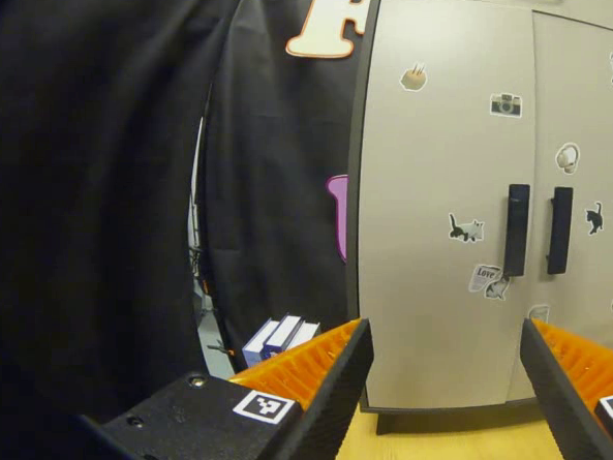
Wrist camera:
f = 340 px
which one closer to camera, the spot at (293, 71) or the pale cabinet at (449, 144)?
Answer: The pale cabinet at (449, 144).
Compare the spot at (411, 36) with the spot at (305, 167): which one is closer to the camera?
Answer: The spot at (411, 36).
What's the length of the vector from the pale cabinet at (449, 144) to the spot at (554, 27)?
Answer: 29.2 centimeters.
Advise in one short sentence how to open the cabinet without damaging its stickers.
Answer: Grip one of the dark vertical handles and pull gently, keeping the jaws clear of the stickers on the door.
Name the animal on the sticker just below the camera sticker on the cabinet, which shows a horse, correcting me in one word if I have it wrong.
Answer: Cat
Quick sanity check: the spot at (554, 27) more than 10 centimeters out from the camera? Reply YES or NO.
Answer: YES.
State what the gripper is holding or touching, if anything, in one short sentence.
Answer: The gripper isn't holding anything; its jaws are open and empty.
